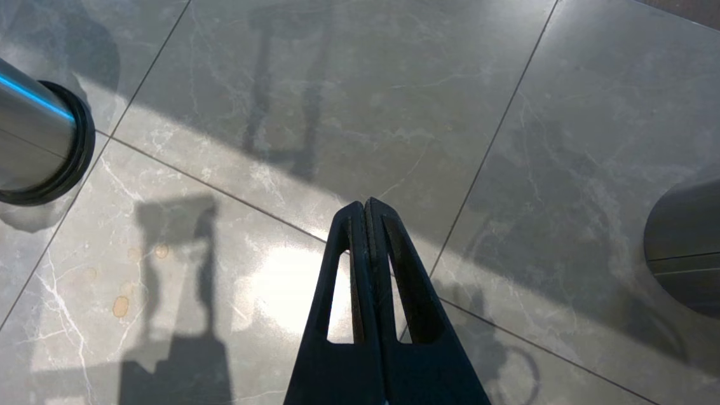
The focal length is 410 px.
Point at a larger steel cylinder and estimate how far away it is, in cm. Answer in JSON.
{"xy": [696, 242], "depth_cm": 53.0}
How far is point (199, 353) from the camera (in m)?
0.640
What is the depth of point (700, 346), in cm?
59.0
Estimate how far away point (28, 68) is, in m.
0.727
